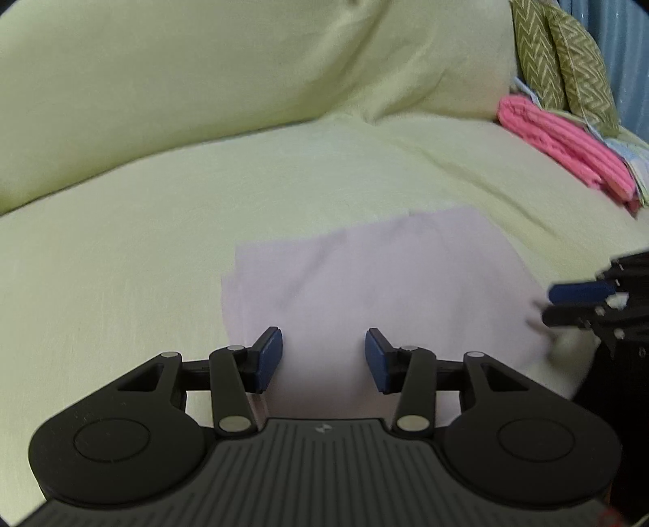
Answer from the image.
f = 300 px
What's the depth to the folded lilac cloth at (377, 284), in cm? Roughly 22.8 centimeters.
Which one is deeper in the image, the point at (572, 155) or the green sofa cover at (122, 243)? The point at (572, 155), by depth.
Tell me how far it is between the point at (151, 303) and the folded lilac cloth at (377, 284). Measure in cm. I'd say 17.8 centimeters.
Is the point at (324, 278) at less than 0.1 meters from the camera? no
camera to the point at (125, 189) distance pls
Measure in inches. The depth is 13.6 inches.
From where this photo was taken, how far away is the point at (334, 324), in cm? 19.9 centimeters from the camera.
